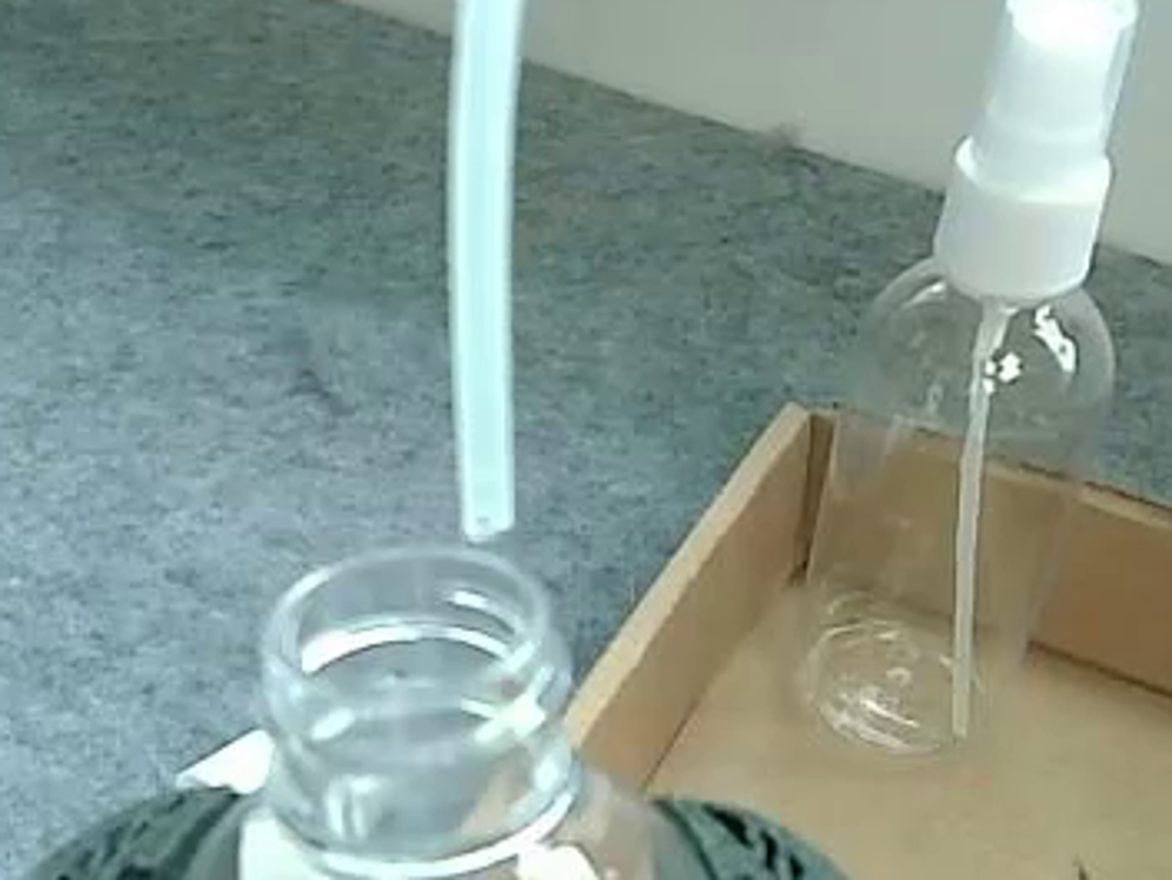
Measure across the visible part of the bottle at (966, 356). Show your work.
Physical size ≈ 3.9 cm
Opposite edges: (867, 323), (1106, 403)
Apparent size = √((1106 - 867)² + (403 - 323)²) = 252 px
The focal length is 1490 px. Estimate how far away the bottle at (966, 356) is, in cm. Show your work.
Distance = focal length · physical size / apparent size = 1490 · 3.9 / 252 = 23.1 cm
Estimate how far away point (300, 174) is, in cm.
45.6
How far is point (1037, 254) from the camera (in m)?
0.217
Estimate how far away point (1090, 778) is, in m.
0.283
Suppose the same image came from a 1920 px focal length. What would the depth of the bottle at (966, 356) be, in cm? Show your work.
Distance = focal length · physical size / apparent size = 1920 · 3.9 / 252 = 29.7 cm
